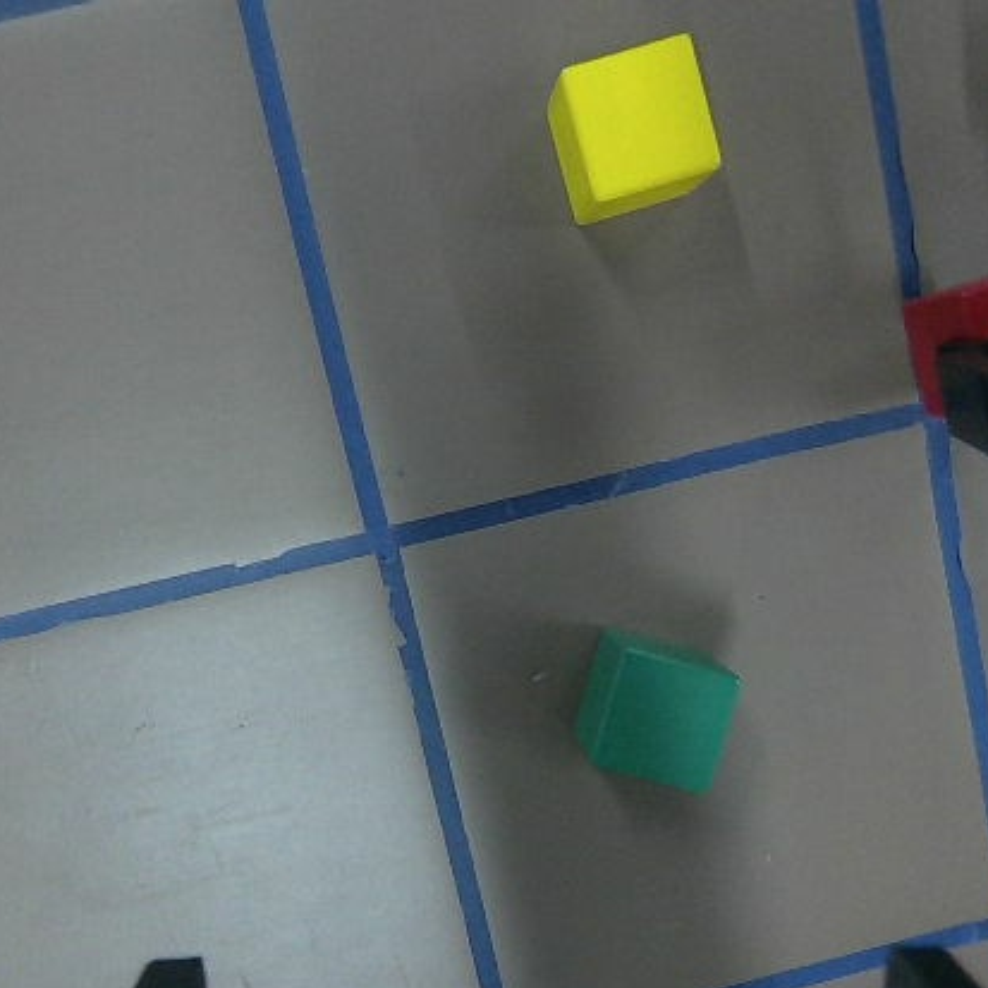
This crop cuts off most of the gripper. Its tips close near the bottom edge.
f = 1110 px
Relative to the gripper, how far over to the left or right is the yellow cube? Answer in centimetres. Best guess: 5.2 centimetres right.
What is the fingertip distance to the block at pixel (654, 718)? Answer in centimetres. That's about 28.4 centimetres.
wrist camera vertical offset from the tool axis to the yellow cube
Answer in centimetres. Looks like 19.2 centimetres up.
From this vantage point, how far off is the yellow cube? Answer in centimetres. 40.6 centimetres, roughly.
